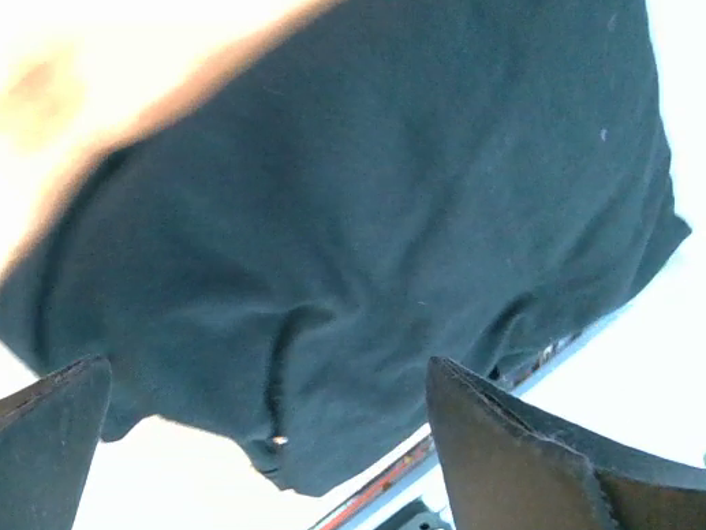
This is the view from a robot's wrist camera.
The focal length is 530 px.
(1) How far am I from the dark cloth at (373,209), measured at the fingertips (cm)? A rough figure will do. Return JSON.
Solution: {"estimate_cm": 9}
